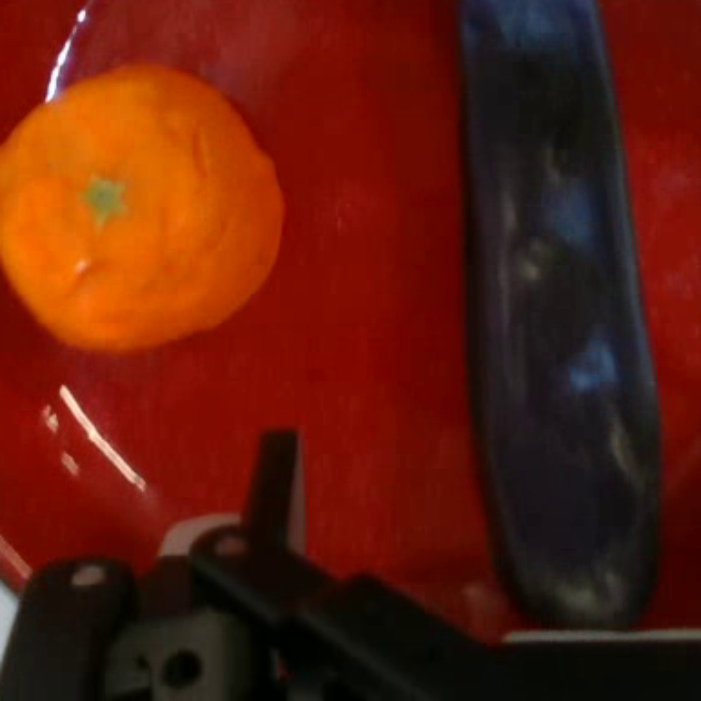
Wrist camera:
If I poke the right side of the purple eggplant seen at column 549, row 284, as seen in the image, does it move closer to the orange seen at column 129, row 207? Answer in JSON. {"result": "yes"}
An arm moving in from the image's right side grabs the first object it reaches horizontally. Which is it, the orange seen at column 129, row 207 or the purple eggplant seen at column 549, row 284? Answer in JSON. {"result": "the purple eggplant"}
